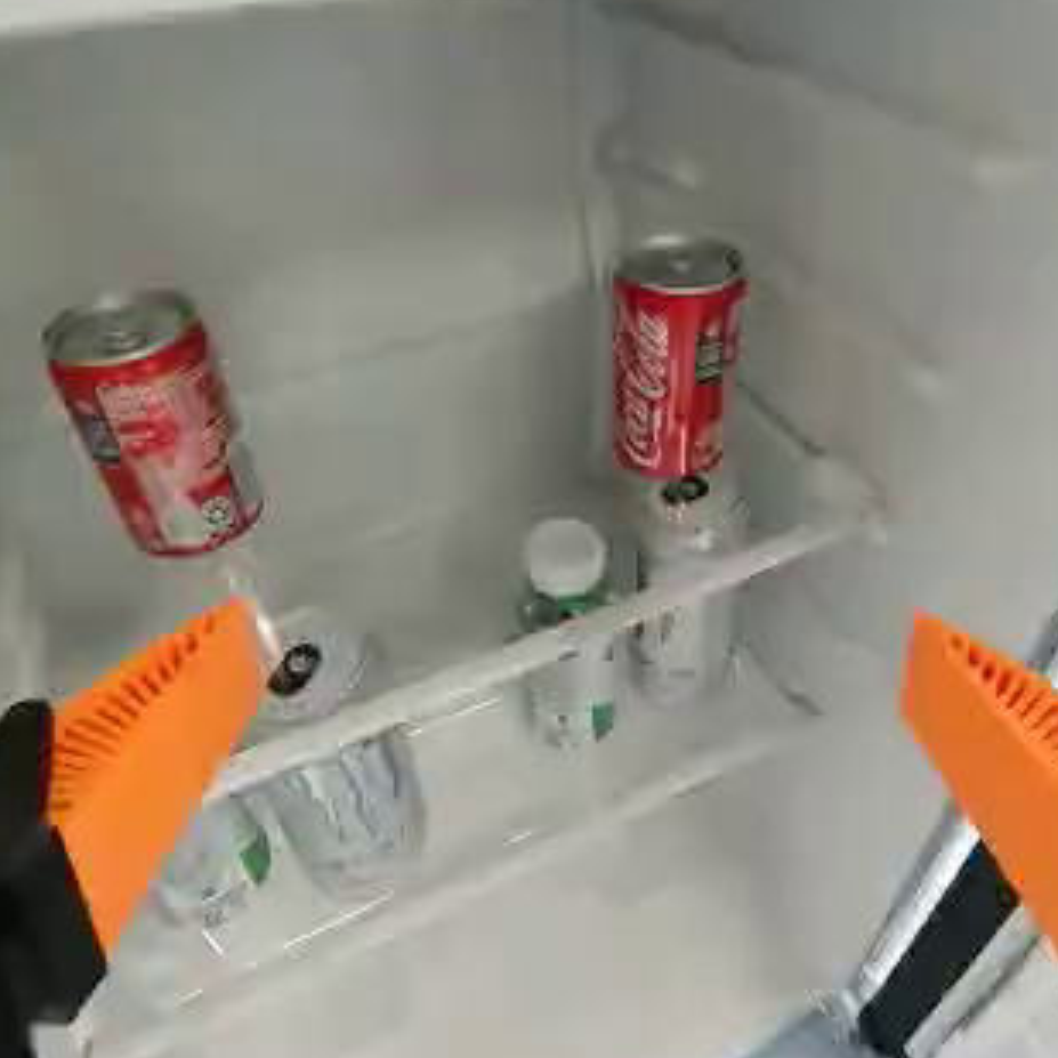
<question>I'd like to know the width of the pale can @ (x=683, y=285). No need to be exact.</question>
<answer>54 mm</answer>
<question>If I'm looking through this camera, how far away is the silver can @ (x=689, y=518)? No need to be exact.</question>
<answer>406 mm</answer>
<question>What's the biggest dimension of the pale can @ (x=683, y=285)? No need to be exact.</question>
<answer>110 mm</answer>
